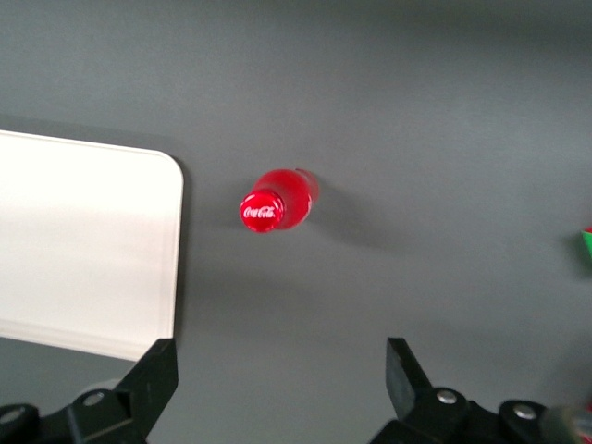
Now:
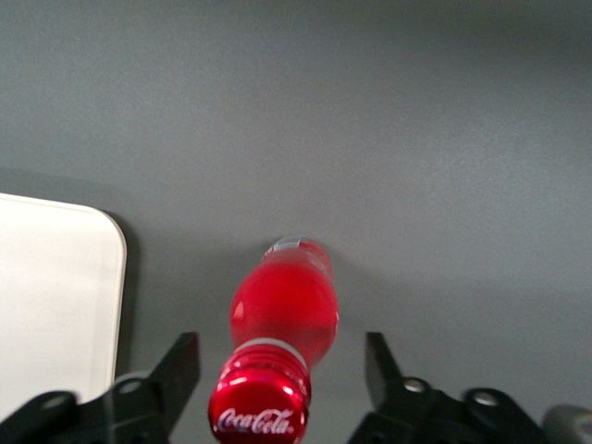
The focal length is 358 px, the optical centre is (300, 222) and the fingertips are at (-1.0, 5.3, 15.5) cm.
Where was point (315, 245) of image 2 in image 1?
[306, 172]
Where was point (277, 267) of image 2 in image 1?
[278, 173]
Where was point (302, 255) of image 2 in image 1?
[294, 172]
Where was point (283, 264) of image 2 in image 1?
[281, 172]
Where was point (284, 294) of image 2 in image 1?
[278, 181]
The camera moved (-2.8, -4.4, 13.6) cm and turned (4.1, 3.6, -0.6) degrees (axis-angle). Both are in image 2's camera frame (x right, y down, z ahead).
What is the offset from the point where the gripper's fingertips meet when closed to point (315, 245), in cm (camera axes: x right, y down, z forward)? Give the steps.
Same point in image 1: (306, 172)
Lens distortion: small
Corrected for the turn = (306, 172) rotated by (-4.1, -3.6, 0.6) degrees = (284, 198)
Disparity in y = 198 - 245 = -47 px
Pixels from centre = 198 - 222 = -24 px
Depth = (focal length * move down - pixels from centre * move ahead) / disparity = (358 * (-4.4) - (-24) * 13.6) / (-47) = (-1575.2 - (-326.4)) / (-47) = -1248.8 / (-47) = 26.6 cm
Right of the camera = (x - centre x) * depth / focal length = (315 - 300) * 26.6 / 358 = 1.1 cm
Down from the camera = (y - centre y) * depth / focal length = (245 - 222) * 26.6 / 358 = 1.7 cm
Offset = (right, down, depth) - fingertips = (1.1, 1.7, 26.6) - (-1.0, 5.3, 15.5) = (2.1, -3.6, 11.1) cm
Is that point where the fingertips would close? no
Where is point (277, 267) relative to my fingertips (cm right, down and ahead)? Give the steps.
Same point in image 1: (278, 173)
Lens distortion: small
Corrected for the turn = (278, 173) rotated by (-4.1, -3.6, 0.6) degrees = (256, 198)
Disparity in y = 198 - 267 = -69 px
Pixels from centre = 198 - 222 = -24 px
Depth = (focal length * move down - pixels from centre * move ahead) / disparity = (358 * (-4.4) - (-24) * 13.6) / (-69) = (-1575.2 - (-326.4)) / (-69) = -1248.8 / (-69) = 18.1 cm
Right of the camera = (x - centre x) * depth / focal length = (277 - 300) * 18.1 / 358 = -1.2 cm
Down from the camera = (y - centre y) * depth / focal length = (267 - 222) * 18.1 / 358 = 2.3 cm
Offset = (right, down, depth) - fingertips = (-1.2, 2.3, 18.1) - (-1.0, 5.3, 15.5) = (-0.2, -3.0, 2.6) cm
Is that point where the fingertips would close? no
